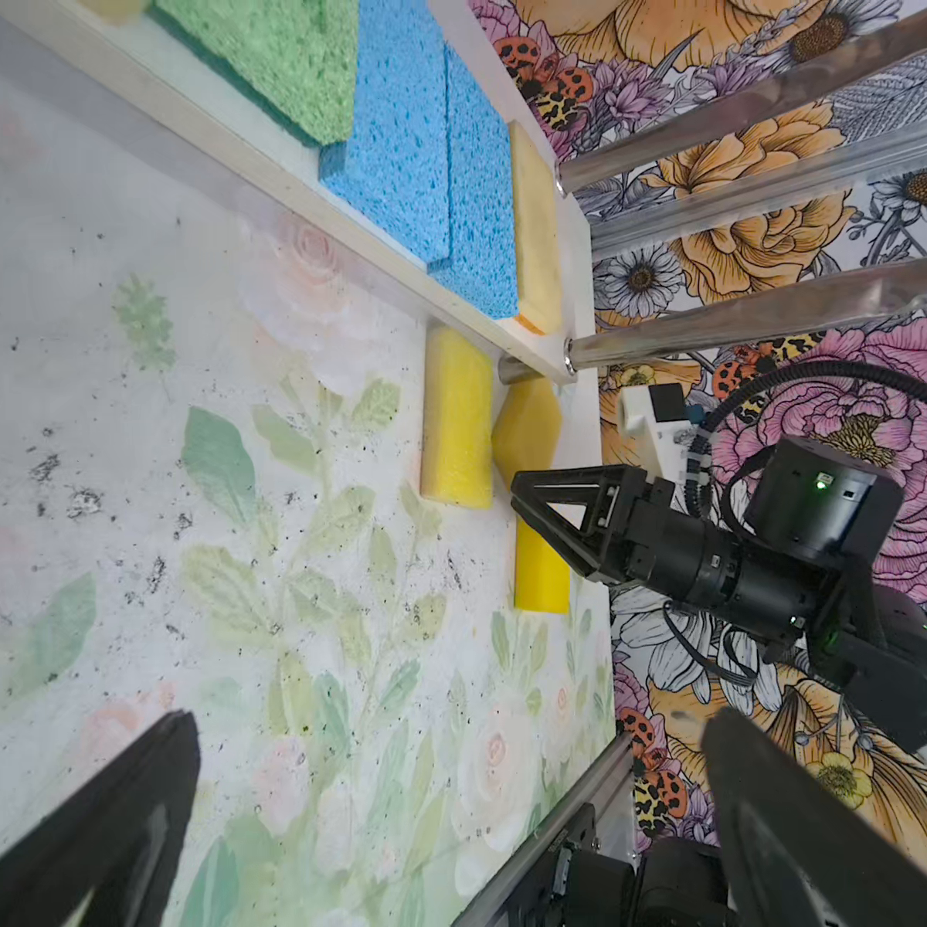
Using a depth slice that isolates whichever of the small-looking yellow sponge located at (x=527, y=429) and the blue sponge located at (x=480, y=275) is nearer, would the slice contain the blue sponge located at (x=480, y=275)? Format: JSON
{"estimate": "yes"}
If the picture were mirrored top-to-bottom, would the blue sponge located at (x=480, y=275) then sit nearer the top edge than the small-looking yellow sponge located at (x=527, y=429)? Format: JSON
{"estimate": "no"}
